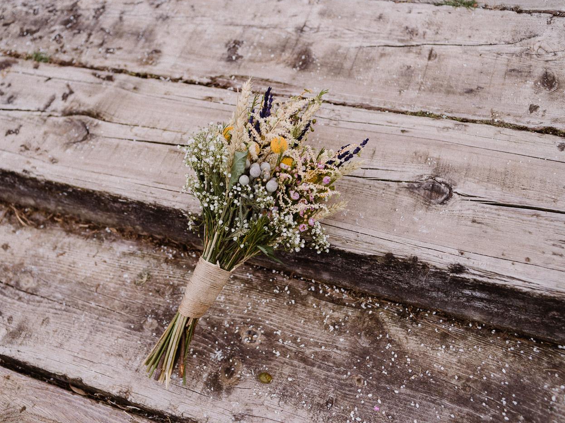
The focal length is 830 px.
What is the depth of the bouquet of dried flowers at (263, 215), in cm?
96.2
